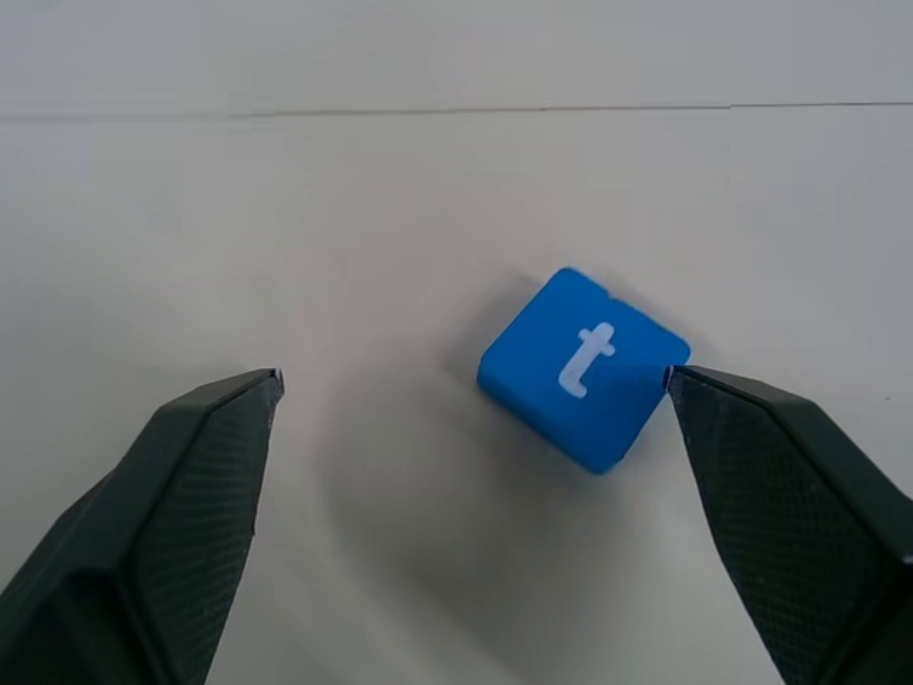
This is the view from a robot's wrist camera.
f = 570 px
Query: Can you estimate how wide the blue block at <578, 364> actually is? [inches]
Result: 1.3 inches.
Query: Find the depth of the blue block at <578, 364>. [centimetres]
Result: 11.2 centimetres.
